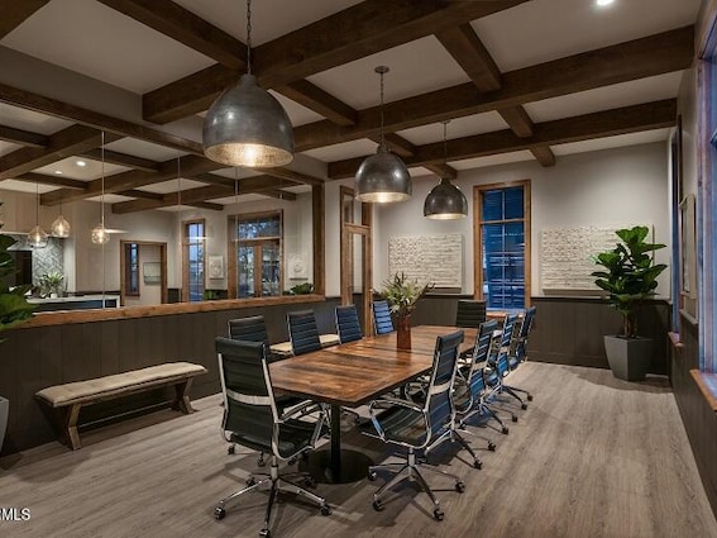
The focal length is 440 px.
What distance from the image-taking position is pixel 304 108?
480cm

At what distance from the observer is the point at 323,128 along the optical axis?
5177 millimetres

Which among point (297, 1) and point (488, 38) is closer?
point (297, 1)

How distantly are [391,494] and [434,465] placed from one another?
1.89 ft

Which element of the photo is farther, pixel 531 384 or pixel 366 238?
pixel 366 238

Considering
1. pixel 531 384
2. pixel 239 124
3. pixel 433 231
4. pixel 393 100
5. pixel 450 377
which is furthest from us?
pixel 433 231

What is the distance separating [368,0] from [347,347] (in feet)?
8.65

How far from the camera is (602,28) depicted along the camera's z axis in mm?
3352

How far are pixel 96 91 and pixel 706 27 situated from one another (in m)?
4.63

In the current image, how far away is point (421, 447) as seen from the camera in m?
2.50

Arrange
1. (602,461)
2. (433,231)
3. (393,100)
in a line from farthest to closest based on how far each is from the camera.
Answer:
(433,231), (393,100), (602,461)

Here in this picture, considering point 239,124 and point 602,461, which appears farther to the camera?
point 602,461

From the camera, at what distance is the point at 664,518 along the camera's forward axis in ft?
8.40

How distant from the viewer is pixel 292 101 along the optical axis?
456 centimetres

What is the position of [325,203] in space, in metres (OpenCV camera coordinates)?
(-0.53, -1.04, 6.98)

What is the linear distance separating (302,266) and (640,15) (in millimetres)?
4843

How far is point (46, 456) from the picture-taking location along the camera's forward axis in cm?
328

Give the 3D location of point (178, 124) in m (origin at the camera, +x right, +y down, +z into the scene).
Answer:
(-1.92, -1.54, 4.67)

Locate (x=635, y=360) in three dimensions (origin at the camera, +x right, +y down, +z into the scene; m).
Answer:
(3.44, 1.13, 5.62)

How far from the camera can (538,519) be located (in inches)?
99.2

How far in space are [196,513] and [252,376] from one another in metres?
0.94

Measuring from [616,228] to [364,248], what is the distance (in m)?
3.90

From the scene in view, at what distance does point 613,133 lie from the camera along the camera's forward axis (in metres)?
5.05
